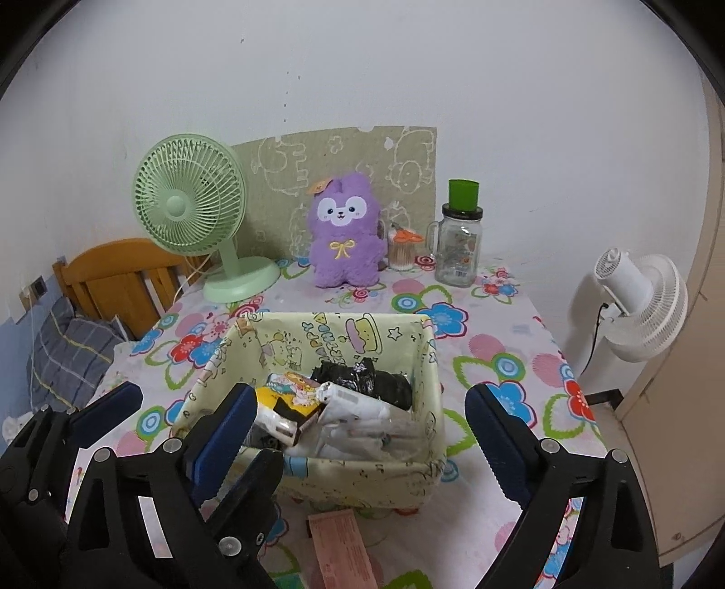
Applying a synthetic depth-of-field filter focused right near the lens, which would lose less detail, the purple plush toy or the pink card at pixel (342, 548)?
the pink card
At a constant speed, which of the pink card at pixel (342, 548) or the purple plush toy would the camera reach sooner if heading straight for it?
the pink card
Using screen coordinates where y increases downward, is the dy needed to move a cursor from the purple plush toy to the pink card at pixel (342, 548) positive or negative?
positive
